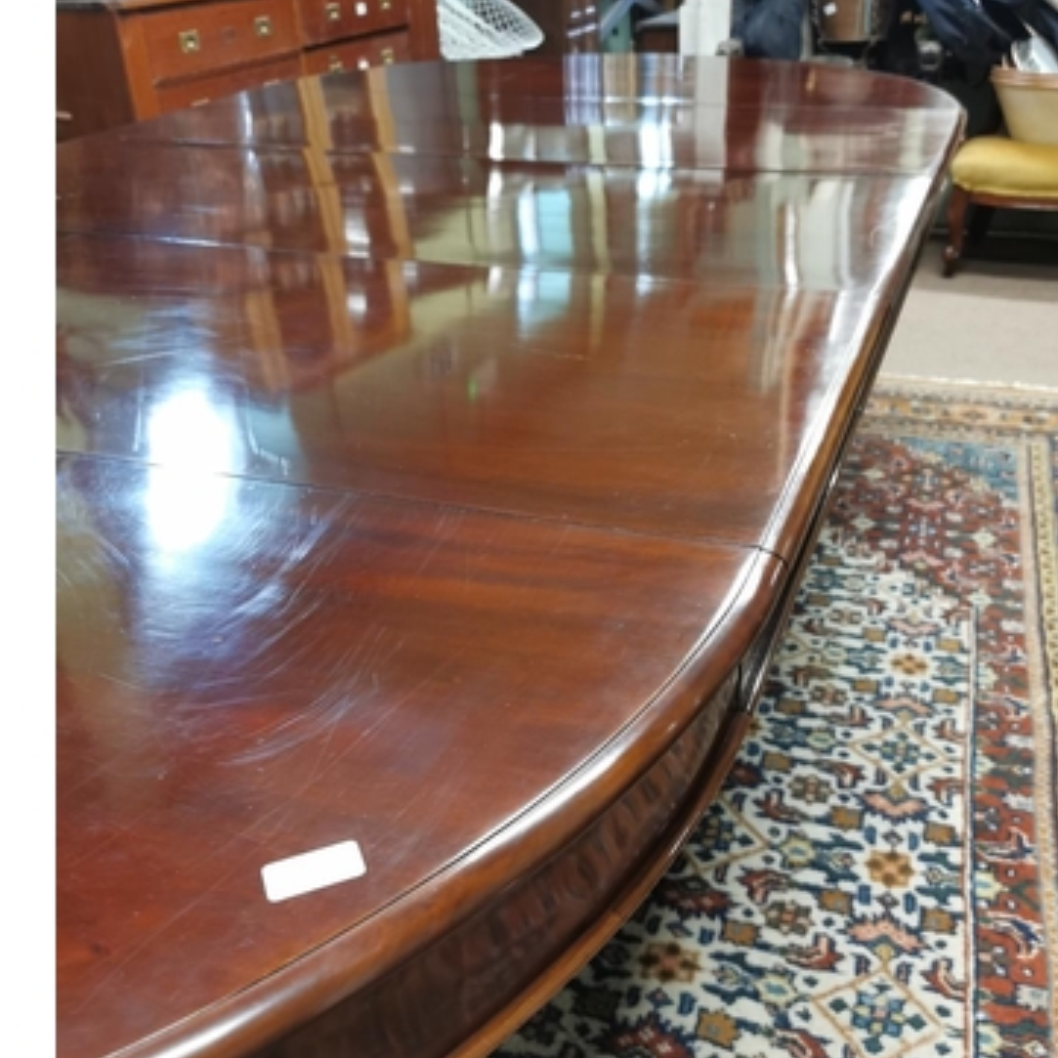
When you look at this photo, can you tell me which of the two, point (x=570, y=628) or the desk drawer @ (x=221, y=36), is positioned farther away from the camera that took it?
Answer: The desk drawer @ (x=221, y=36)
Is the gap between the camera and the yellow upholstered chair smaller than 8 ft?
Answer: No
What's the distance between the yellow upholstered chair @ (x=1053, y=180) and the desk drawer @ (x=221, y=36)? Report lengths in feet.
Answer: 7.0 ft
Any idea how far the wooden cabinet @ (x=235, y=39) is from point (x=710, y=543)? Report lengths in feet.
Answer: 9.2 ft
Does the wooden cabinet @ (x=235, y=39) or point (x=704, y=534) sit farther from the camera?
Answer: The wooden cabinet @ (x=235, y=39)
